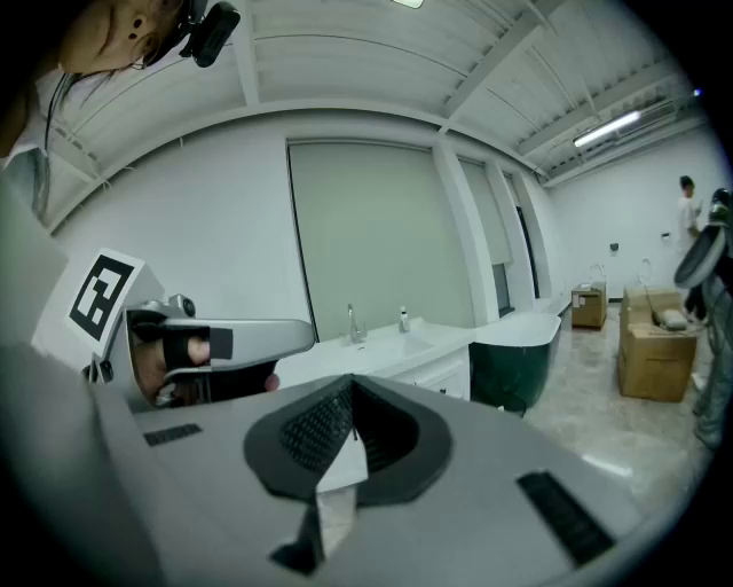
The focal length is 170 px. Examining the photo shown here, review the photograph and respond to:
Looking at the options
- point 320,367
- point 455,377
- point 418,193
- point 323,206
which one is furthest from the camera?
point 418,193

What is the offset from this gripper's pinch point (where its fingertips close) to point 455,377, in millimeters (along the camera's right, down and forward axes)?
(466, 353, 623)

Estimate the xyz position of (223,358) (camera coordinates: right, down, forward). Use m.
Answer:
(-0.078, 0.037, 0.080)

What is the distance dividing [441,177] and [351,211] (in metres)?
1.139

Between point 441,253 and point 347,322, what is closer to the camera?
point 347,322

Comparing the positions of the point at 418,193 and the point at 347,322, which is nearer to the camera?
the point at 347,322

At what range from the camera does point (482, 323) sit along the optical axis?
1464mm

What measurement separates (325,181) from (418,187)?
86.7cm

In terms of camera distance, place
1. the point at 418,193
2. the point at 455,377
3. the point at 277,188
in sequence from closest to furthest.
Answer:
1. the point at 455,377
2. the point at 277,188
3. the point at 418,193

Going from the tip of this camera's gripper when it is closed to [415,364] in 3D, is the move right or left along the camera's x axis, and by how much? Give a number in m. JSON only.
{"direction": "right", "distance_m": 0.223}

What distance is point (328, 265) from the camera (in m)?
1.213

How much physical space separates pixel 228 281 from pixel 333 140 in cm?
147.3

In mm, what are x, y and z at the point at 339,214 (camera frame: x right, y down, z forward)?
(-160, -605, 1251)

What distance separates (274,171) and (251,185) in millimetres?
186

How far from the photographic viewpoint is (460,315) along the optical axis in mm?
1494

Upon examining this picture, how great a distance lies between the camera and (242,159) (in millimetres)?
926

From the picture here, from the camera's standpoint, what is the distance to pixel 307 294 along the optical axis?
117.2 cm

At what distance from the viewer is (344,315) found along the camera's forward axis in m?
1.219

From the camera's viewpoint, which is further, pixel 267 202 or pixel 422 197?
pixel 422 197

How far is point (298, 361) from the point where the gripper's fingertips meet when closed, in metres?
0.892

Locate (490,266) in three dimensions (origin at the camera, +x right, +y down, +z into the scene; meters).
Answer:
(1.273, -0.268, 1.449)

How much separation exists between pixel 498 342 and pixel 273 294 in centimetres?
182.5

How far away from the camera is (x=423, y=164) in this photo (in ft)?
4.921

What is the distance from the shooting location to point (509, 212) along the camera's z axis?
5.610 feet

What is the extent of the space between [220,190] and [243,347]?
141.0 cm

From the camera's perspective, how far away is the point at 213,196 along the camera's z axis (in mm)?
875

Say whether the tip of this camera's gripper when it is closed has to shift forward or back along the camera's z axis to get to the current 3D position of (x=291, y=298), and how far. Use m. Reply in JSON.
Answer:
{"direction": "forward", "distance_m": 0.885}
